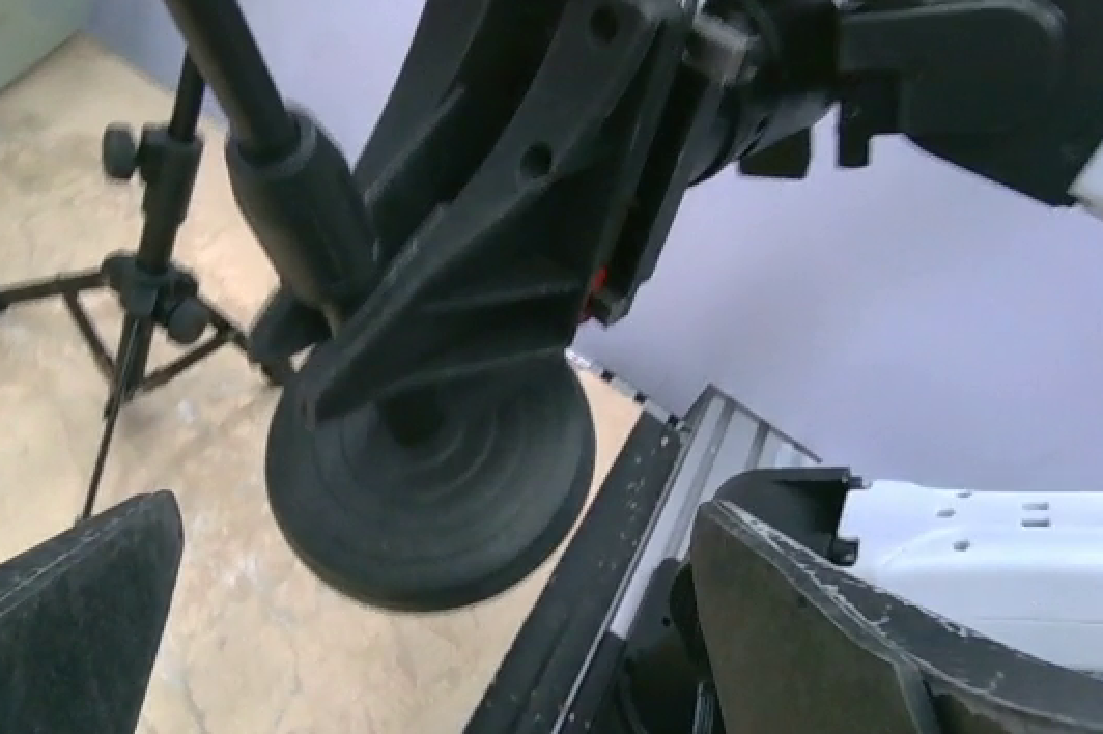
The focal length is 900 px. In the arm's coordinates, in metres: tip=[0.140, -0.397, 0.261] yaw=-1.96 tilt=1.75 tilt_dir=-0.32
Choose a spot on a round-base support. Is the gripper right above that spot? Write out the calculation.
Round-base support: at (419, 525)
Going straight down, the gripper lands: below the picture
Gap right in the picture ≈ 0.024 m
Gap up in the picture ≈ 0.083 m
Picture right, in the arm's axes = (cos(yaw), sin(yaw)) = (cos(-1.96), sin(-1.96)) = (-0.379, -0.925)
Picture up, in the arm's axes = (-sin(yaw), cos(yaw)) = (0.925, -0.379)
Move = gap right × picture right + gap up × picture up = 0.024 × (-0.379, -0.925) + 0.083 × (0.925, -0.379) = (0.068, -0.054) m
Target = tip + move = (0.140, -0.397) + (0.068, -0.054) = (0.208, -0.451) m
Distance to move = √(0.068² + (-0.054)²) = 0.087 m
Lined up (within 0.02 m)? 0.087 ≥ 0.02, so no
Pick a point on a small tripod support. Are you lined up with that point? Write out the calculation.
Small tripod support: at (152, 156)
Going straight down, the gripper lands: below the picture
Gap right in the picture ≈ -0.099 m
Gap up in the picture ≈ 0.224 m
Picture right, in the arm's axes = (cos(yaw), sin(yaw)) = (cos(-1.96), sin(-1.96)) = (-0.379, -0.925)
Picture up, in the arm's axes = (-sin(yaw), cos(yaw)) = (0.925, -0.379)
Move = gap right × picture right + gap up × picture up = -0.099 × (-0.379, -0.925) + 0.224 × (0.925, -0.379) = (0.245, 0.007) m
Target = tip + move = (0.140, -0.397) + (0.245, 0.007) = (0.385, -0.390) m
Distance to move = √(0.245² + 0.007²) = 0.245 m
Lined up (within 0.02 m)? 0.245 ≥ 0.02, so no
